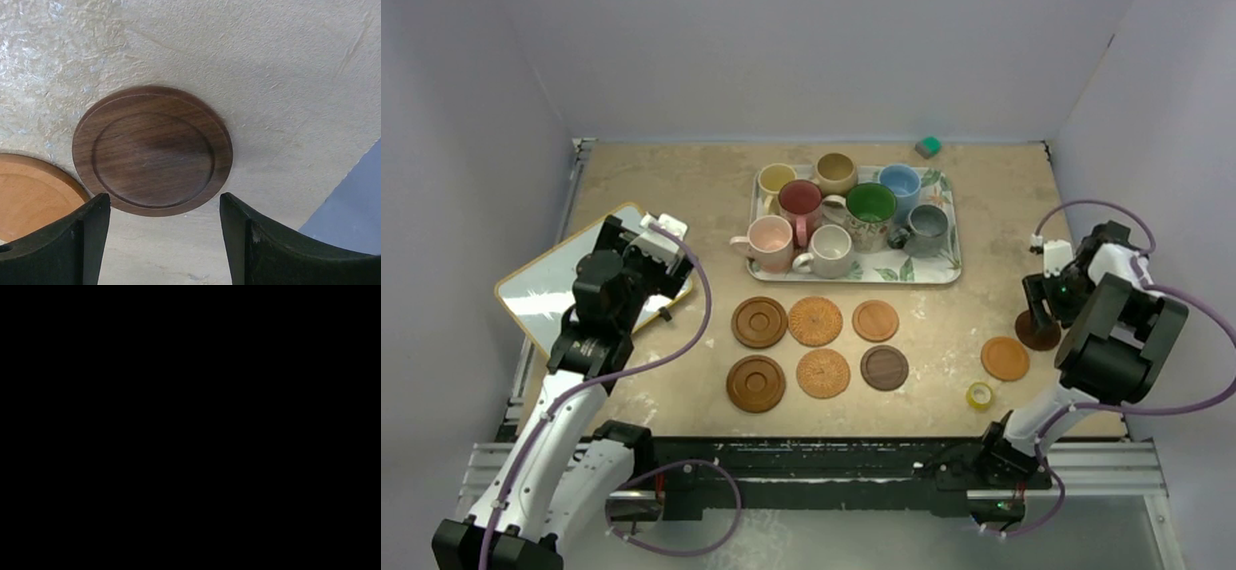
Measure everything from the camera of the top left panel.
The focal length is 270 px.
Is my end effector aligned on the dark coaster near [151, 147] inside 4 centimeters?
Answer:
yes
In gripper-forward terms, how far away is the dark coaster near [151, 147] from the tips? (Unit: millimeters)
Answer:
approximately 19 millimeters
